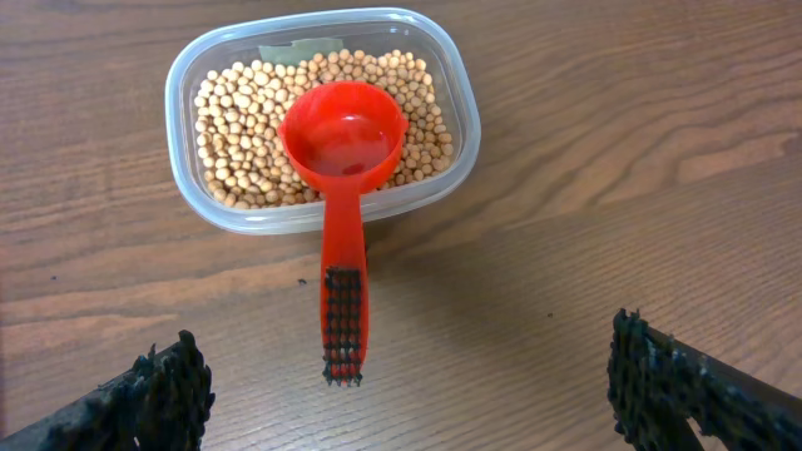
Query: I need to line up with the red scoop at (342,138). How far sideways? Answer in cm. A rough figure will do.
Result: Left by 3 centimeters
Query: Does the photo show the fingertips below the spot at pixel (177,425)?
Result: No
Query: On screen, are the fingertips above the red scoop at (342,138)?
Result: No
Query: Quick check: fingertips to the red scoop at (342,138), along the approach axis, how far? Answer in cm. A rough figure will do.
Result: 17 centimeters
